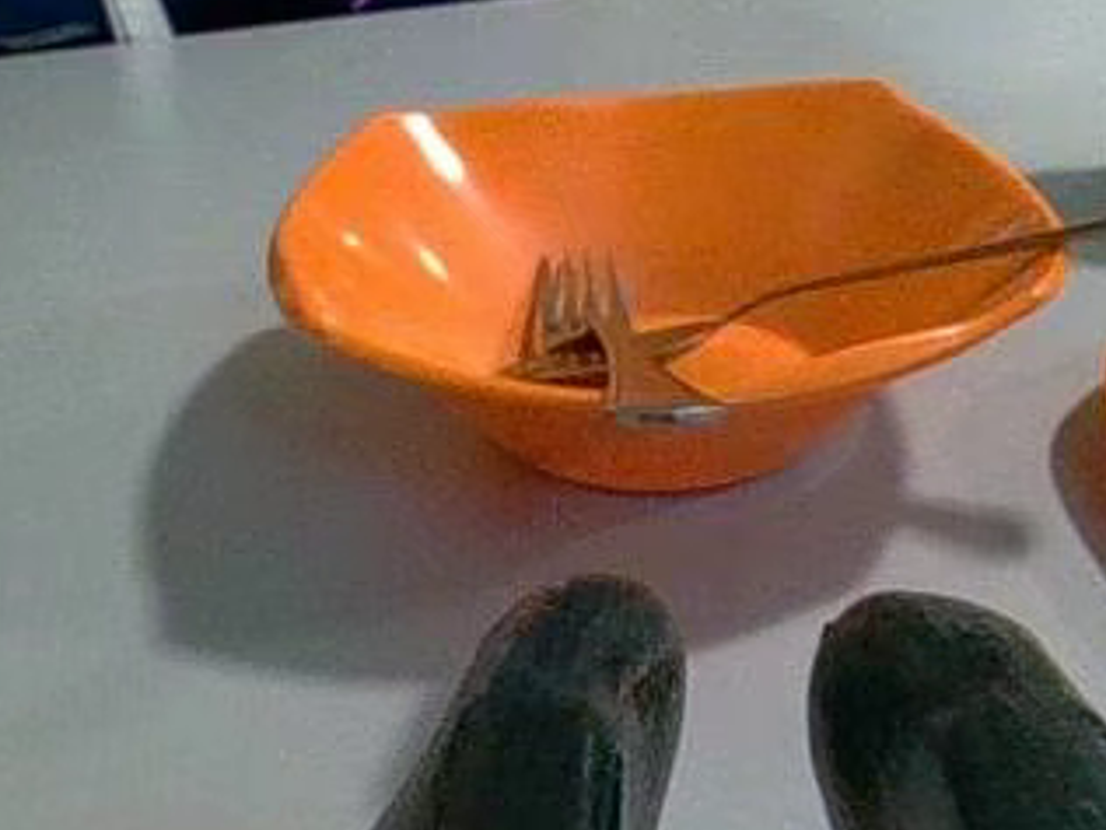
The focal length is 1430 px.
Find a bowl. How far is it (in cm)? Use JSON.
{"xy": [652, 281], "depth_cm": 40.3}
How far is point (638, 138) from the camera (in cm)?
41.4
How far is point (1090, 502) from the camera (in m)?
0.335
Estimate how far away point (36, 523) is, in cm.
34.2
